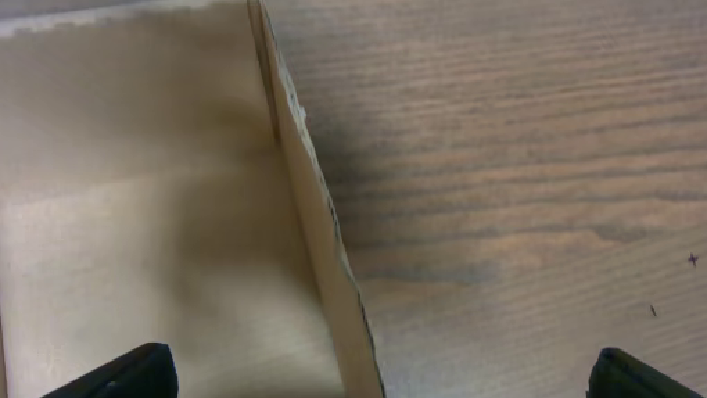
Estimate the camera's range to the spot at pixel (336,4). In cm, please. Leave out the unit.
25.3
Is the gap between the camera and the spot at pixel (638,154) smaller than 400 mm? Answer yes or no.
Yes
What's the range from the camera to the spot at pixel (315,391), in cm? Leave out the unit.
19.2
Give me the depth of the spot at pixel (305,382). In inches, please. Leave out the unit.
7.6
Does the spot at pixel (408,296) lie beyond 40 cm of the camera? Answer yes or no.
No
